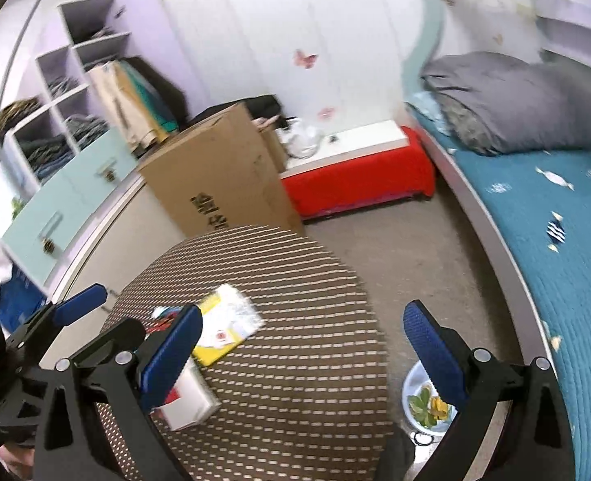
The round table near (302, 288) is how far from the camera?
0.308m
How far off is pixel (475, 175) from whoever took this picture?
0.691m
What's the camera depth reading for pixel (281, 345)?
0.262m
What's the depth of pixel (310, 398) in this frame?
0.207m
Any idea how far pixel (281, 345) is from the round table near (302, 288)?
0.078m
